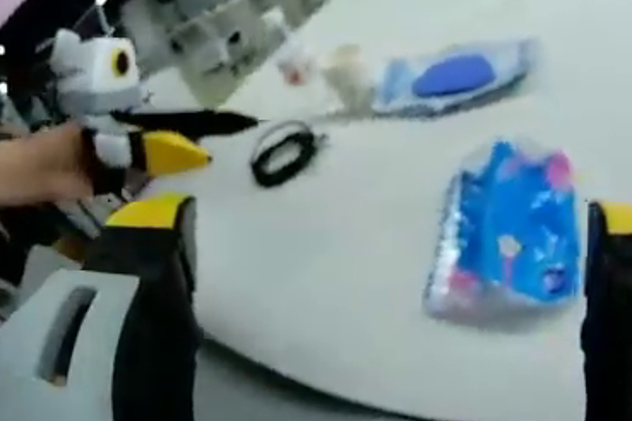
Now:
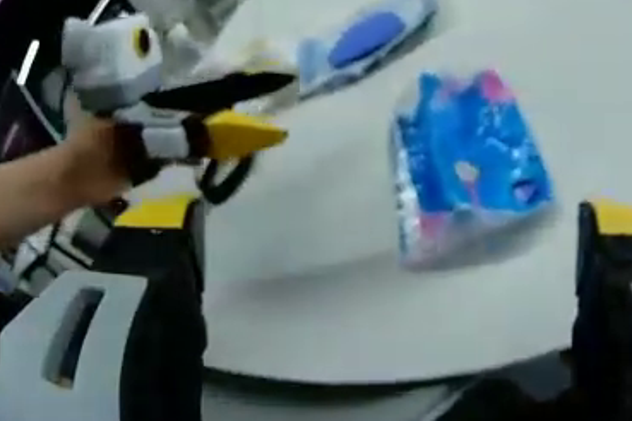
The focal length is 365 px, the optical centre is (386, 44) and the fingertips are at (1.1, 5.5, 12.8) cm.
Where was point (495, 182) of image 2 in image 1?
[530, 264]
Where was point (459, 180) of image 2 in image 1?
[499, 252]
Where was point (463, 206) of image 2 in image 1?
[493, 282]
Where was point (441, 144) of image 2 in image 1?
[494, 212]
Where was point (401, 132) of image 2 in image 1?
[462, 187]
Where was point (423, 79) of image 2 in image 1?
[497, 146]
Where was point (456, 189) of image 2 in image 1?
[493, 260]
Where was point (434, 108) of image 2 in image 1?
[499, 176]
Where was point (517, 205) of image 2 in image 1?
[542, 293]
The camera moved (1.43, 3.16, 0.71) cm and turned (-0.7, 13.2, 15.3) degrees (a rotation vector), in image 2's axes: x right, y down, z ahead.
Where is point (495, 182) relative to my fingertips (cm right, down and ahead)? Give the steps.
Same point in image 1: (530, 264)
Lens distortion: too large to triangulate
Depth ≈ 20.8 cm
Right of the camera ≈ 6.8 cm
Down from the camera ≈ 8.6 cm
From the fingertips = (right, down, depth) - fingertips = (6.8, 8.6, 20.8) - (1.1, 5.5, 12.8) = (5.7, 3.1, 8.0) cm
If I closed now, would that point be between the fingertips? no
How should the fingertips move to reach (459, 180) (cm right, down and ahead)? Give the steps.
Same point in image 1: (499, 252)
Lens distortion: too large to triangulate
Depth ≈ 21.1 cm
Right of the camera ≈ 4.6 cm
Down from the camera ≈ 8.4 cm
From the fingertips = (right, down, depth) - fingertips = (4.6, 8.4, 21.1) - (1.1, 5.5, 12.8) = (3.5, 2.9, 8.3) cm
If I closed now, would that point be between the fingertips? no
